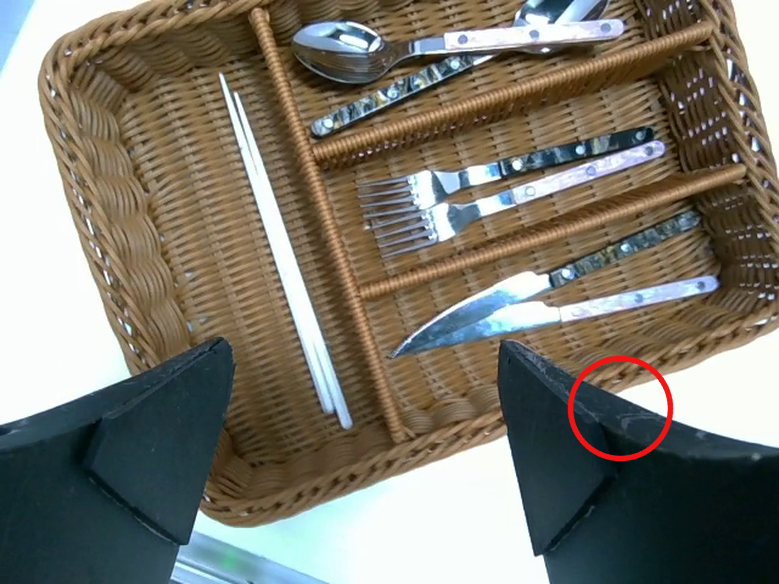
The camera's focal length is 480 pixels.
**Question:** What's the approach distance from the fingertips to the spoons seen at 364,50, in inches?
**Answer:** About 8.9 inches.

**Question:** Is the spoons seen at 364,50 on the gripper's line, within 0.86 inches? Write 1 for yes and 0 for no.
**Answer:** 1

